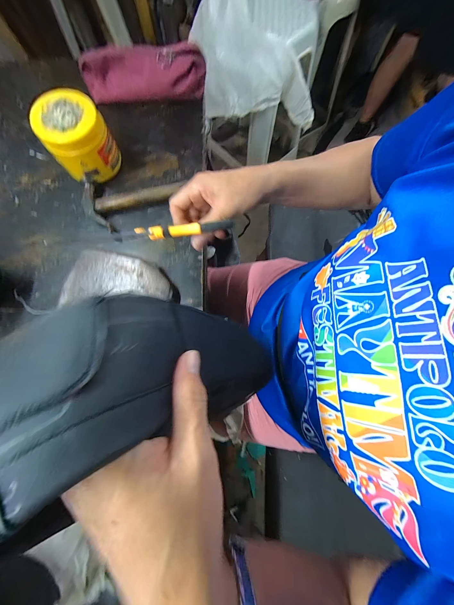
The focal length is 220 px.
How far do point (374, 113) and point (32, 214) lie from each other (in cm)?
153.9

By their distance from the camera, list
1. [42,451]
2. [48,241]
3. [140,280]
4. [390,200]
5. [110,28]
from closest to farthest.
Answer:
[42,451], [390,200], [140,280], [48,241], [110,28]

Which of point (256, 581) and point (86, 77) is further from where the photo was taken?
point (86, 77)

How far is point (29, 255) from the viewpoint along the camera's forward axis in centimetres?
37.0

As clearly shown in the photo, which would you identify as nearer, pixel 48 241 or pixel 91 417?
pixel 91 417

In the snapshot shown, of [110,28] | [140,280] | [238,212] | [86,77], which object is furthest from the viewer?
[110,28]

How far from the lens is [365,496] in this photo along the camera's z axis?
17.8cm

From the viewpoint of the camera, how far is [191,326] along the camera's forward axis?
0.172 meters

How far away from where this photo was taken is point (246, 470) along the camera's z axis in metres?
0.932

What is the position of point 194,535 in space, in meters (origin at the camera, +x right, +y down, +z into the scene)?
(-0.015, 0.105, 0.099)

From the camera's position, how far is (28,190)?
0.404m

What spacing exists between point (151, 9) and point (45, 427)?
7.522 feet

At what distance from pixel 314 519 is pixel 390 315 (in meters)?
0.502

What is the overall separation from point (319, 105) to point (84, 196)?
1388 mm

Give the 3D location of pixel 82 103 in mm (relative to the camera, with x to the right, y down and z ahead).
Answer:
(-218, -302, 331)

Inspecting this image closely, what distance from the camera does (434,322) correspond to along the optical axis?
152 millimetres

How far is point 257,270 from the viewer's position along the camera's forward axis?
50.9 centimetres

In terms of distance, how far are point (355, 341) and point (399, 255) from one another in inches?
3.06

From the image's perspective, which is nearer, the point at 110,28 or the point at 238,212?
the point at 238,212

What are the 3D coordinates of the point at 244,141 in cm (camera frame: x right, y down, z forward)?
(10.7, -97.0, 131.8)

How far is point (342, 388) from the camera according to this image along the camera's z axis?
19.4 centimetres

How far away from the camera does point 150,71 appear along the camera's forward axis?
1.297 feet

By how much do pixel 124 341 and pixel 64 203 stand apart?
0.412m
